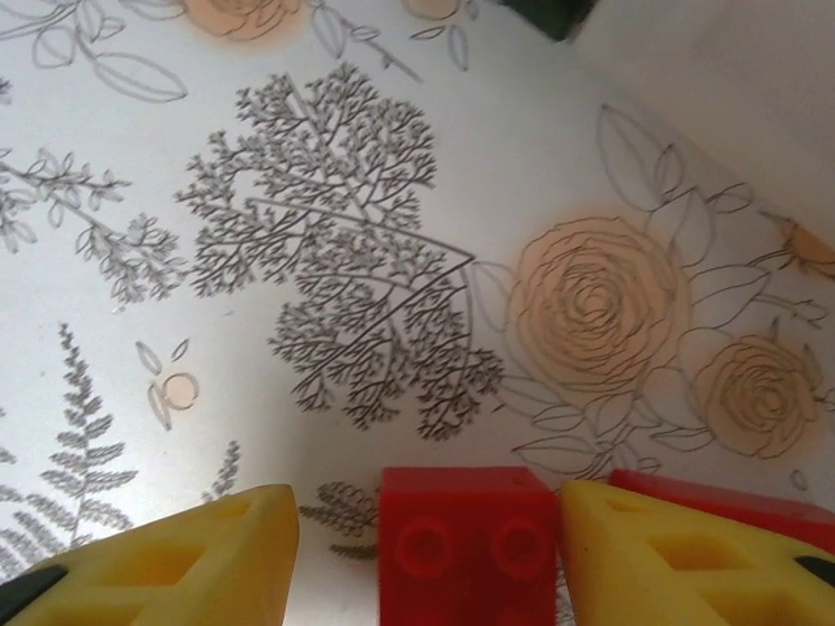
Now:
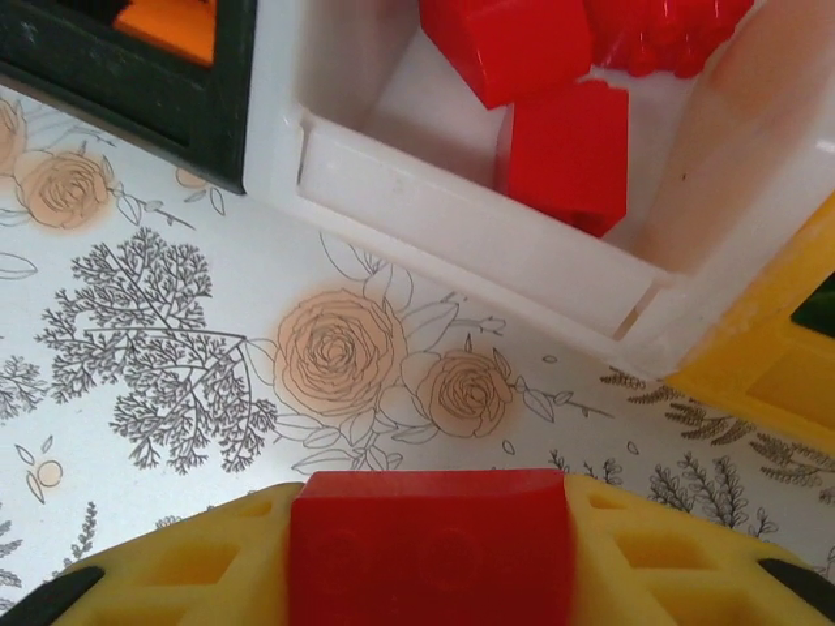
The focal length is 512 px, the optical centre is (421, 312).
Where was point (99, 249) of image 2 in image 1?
[279, 83]
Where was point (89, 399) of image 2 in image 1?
[243, 300]
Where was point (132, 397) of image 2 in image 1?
[304, 308]
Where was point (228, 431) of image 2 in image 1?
[433, 383]
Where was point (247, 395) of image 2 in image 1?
[465, 339]
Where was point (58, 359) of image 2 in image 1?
[204, 232]
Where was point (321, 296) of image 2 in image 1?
[587, 221]
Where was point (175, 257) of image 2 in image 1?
[387, 118]
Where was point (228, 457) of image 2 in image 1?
[429, 419]
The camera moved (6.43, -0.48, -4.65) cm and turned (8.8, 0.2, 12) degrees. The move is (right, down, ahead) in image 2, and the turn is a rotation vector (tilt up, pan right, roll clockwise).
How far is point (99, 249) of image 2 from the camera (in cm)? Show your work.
Match in image 1: (279, 83)
Lens distortion: small
Corrected for the turn = (279, 83) rotated by (-8.8, -0.2, -12) degrees = (250, 203)
Shift in x = 250 - 99 = 151 px
Pixels from centre = 250 - 421 = -171 px
Depth = (focal length · move right - pixels from centre · move ahead) / shift = (512 · 6.43 - (-171) · (-4.65)) / 151 = (3292.16 - 795.15) / 151 = 2497.01 / 151 = 16.5 cm
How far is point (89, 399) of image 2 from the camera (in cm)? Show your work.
Match in image 1: (243, 300)
Lens distortion: small
Corrected for the turn = (243, 300) rotated by (-8.8, -0.2, -12) degrees = (248, 417)
Shift in x = 248 - 89 = 159 px
Pixels from centre = 248 - 421 = -173 px
Depth = (focal length · move right - pixels from centre · move ahead) / shift = (512 · 6.43 - (-173) · (-4.65)) / 159 = (3292.16 - 804.45) / 159 = 2487.71 / 159 = 15.6 cm
